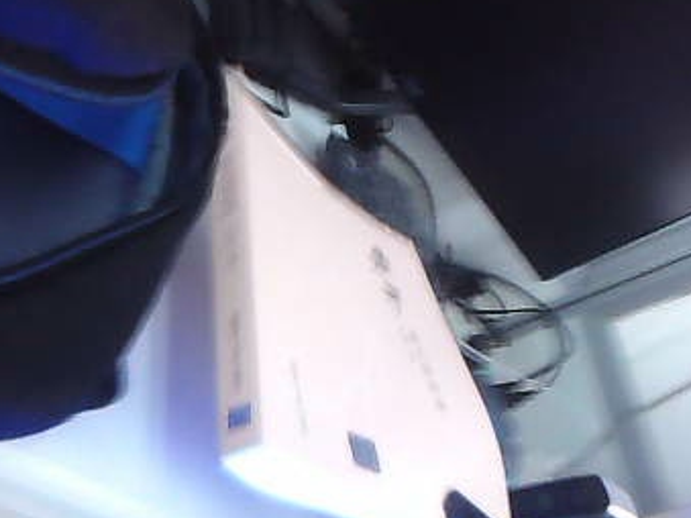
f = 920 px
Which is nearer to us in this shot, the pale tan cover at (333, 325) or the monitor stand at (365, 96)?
the pale tan cover
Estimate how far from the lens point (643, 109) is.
about 68.5 cm
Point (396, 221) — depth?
about 71.6 cm
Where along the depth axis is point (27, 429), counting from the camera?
about 23.6 cm
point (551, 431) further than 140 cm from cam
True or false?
false
